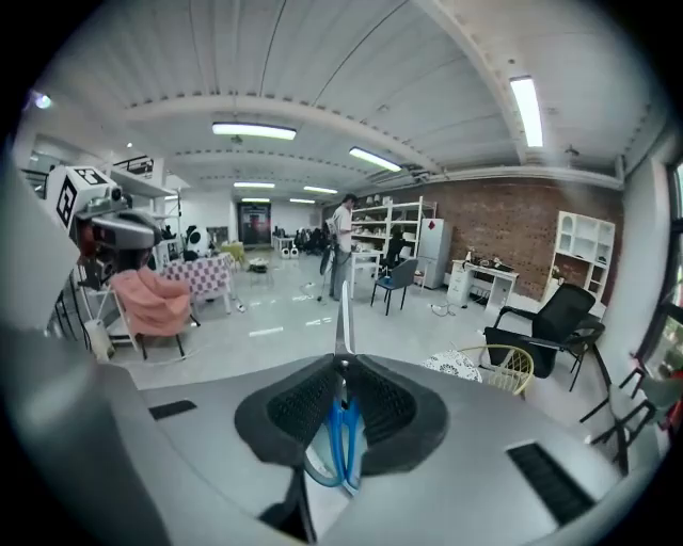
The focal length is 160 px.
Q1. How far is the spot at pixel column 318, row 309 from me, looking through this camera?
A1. That's 242 centimeters.

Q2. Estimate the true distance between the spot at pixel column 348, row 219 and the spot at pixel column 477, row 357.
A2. My estimate is 250 centimeters.

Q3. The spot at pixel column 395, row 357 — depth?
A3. Roughly 150 centimeters from the viewpoint.

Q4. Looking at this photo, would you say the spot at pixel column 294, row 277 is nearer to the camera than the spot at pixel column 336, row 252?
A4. No

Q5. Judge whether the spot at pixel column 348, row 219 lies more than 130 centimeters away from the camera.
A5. Yes

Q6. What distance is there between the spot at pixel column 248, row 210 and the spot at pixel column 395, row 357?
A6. 663 centimeters

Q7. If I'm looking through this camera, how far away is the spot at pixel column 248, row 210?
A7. Approximately 543 centimeters.

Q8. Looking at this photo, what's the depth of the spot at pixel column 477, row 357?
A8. Estimated at 138 centimeters.

